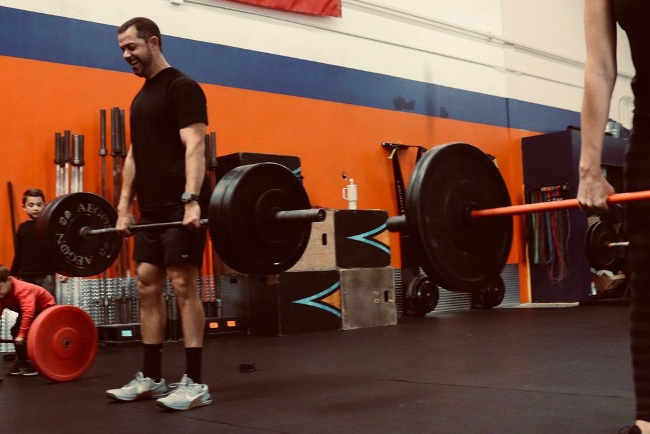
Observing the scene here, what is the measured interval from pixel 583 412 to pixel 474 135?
20.3 feet

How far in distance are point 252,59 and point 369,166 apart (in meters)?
1.52

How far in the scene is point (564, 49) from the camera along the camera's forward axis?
31.3 feet

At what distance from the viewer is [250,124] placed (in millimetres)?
6354

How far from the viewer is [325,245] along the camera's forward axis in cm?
606

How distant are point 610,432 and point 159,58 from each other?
75.2 inches

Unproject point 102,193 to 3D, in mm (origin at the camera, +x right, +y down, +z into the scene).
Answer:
(-1520, -163, 5537)

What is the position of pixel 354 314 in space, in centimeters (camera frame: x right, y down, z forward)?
(24, 76, 618)

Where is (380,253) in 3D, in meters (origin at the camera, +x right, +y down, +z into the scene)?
(0.47, 0.30, 6.46)

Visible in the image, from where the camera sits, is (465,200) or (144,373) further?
(144,373)

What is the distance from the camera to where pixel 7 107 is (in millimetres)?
5243

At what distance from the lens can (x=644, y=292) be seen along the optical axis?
4.96 ft

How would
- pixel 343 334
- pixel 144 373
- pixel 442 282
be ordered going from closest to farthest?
pixel 442 282, pixel 144 373, pixel 343 334

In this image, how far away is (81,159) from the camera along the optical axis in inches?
210

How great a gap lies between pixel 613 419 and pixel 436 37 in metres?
6.32

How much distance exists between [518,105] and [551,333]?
453 centimetres

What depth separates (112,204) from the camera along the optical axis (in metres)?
5.59

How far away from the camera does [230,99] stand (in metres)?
6.25

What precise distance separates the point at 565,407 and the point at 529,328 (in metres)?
3.09

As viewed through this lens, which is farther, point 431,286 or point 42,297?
point 431,286

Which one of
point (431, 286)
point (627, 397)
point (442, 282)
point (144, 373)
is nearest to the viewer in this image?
point (442, 282)

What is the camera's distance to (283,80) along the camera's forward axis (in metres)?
6.59
